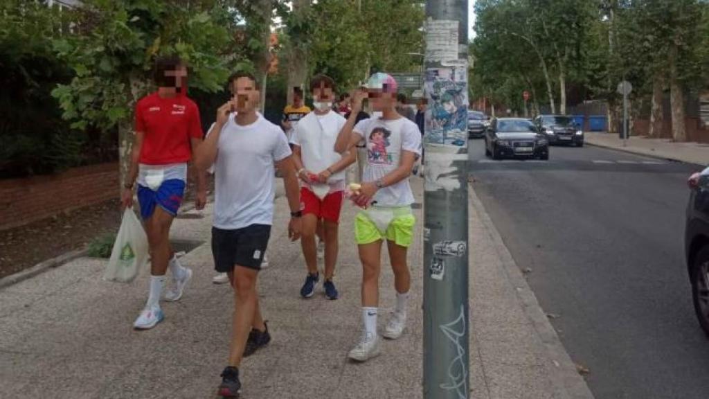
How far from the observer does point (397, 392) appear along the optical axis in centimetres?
442

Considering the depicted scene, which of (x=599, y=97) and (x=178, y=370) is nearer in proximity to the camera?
(x=178, y=370)

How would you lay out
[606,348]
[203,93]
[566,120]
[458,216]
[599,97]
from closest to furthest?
[458,216]
[606,348]
[203,93]
[566,120]
[599,97]

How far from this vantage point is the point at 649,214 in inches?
488

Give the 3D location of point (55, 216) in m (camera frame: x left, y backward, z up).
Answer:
(4.12, -10.37, -0.23)

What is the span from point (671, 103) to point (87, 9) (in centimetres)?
3141

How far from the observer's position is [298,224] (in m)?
5.04

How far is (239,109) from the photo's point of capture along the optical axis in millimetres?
4527

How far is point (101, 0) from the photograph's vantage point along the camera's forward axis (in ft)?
22.8

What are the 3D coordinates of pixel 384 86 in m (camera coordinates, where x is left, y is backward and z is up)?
(-0.20, -5.04, 0.76)

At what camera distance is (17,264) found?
784 centimetres

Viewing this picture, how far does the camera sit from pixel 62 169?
10359 millimetres

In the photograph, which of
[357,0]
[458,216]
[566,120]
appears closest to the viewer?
[458,216]

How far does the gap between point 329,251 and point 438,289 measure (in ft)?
9.33

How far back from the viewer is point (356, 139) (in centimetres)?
529

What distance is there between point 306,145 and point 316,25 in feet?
25.4

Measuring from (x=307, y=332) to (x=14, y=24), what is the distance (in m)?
7.06

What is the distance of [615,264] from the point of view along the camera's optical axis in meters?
8.49

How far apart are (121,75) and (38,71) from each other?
106 inches

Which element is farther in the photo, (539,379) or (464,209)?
(539,379)

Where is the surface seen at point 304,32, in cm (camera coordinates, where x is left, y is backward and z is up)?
(78, -1174, 260)

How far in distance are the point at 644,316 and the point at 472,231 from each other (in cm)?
417

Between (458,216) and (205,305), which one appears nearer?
(458,216)
